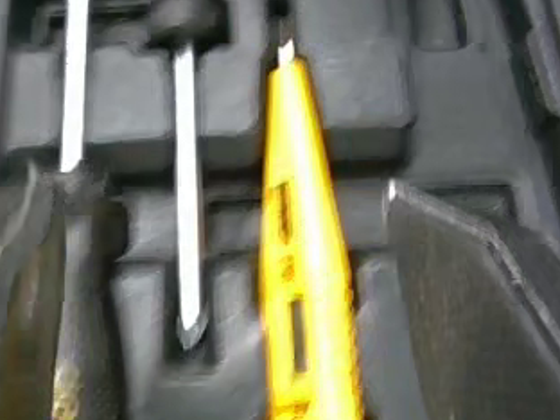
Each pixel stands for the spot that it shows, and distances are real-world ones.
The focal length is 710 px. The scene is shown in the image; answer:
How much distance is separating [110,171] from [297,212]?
0.147 ft

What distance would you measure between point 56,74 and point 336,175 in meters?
0.07

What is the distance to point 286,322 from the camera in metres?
0.14

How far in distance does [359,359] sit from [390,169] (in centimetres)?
4.5

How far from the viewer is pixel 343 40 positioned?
165 millimetres

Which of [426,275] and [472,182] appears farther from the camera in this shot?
[472,182]

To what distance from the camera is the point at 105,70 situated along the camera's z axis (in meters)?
0.16

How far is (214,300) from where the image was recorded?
14.9cm

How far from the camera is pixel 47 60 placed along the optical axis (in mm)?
163

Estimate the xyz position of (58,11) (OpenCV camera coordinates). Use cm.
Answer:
(-5.7, -5.1, 17.6)

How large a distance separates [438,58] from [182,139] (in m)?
0.06

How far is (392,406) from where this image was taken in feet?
0.45

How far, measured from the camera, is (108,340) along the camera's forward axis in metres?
0.14

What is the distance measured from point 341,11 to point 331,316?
0.237 feet

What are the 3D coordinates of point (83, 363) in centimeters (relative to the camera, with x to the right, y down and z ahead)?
(-3.9, 3.0, 13.5)

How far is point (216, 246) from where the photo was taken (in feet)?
0.52

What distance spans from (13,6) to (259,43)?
6.1 cm

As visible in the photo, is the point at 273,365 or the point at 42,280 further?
the point at 273,365

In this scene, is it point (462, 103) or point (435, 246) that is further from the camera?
point (462, 103)

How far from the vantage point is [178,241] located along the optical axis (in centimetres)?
15.5

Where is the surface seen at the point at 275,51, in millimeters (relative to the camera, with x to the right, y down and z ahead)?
(-1, -38, 170)
